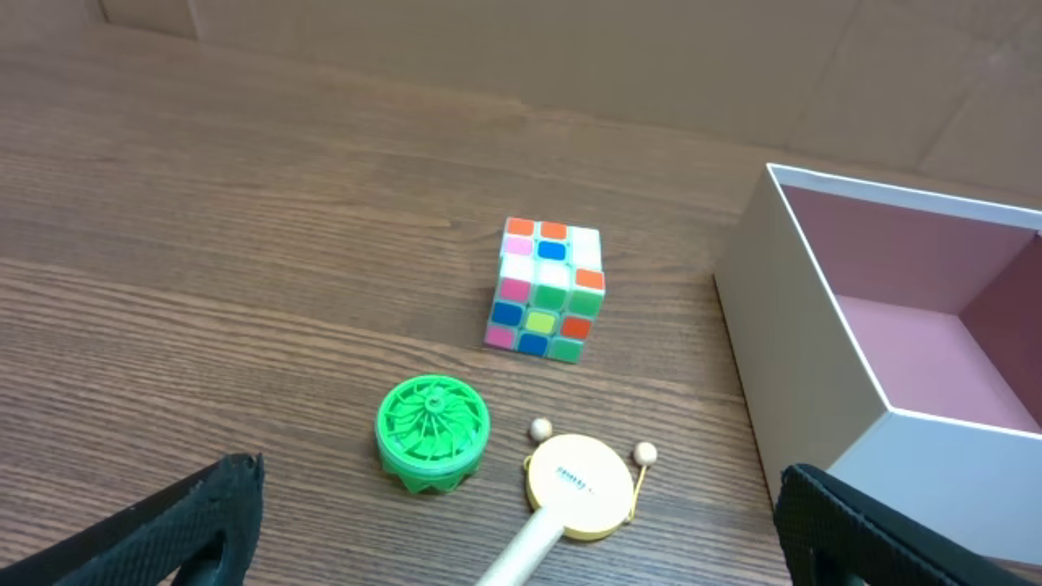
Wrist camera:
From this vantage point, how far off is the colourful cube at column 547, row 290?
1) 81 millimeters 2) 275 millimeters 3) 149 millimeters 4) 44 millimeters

2

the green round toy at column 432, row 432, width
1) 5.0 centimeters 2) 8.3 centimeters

1

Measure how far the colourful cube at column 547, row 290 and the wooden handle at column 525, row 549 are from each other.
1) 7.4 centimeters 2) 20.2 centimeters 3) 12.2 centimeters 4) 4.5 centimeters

3

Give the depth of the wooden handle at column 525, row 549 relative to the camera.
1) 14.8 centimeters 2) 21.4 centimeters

2

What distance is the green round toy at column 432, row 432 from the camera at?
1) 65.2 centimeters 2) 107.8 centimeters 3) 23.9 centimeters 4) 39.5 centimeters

3

